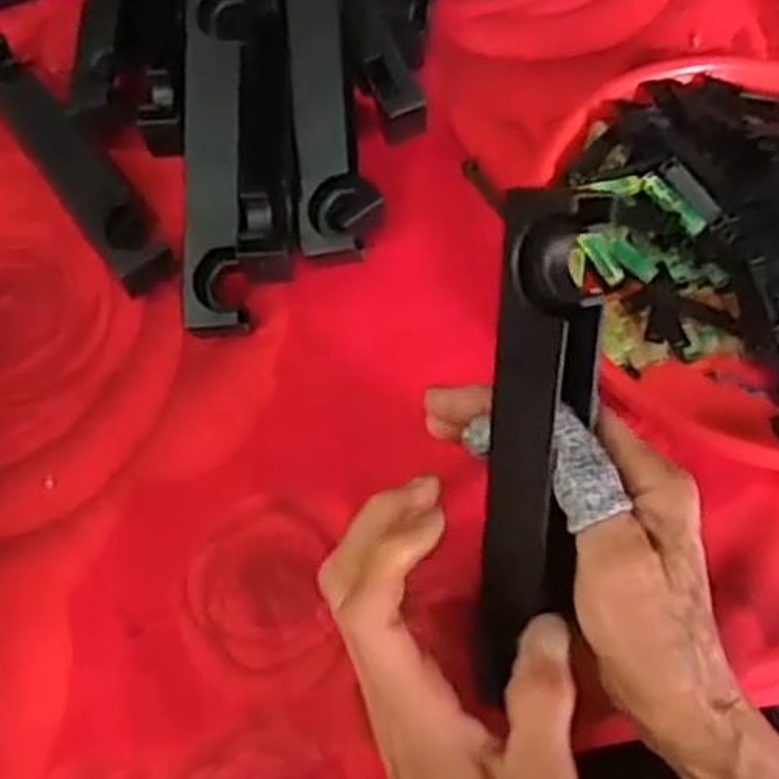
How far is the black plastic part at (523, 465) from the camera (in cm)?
33.5
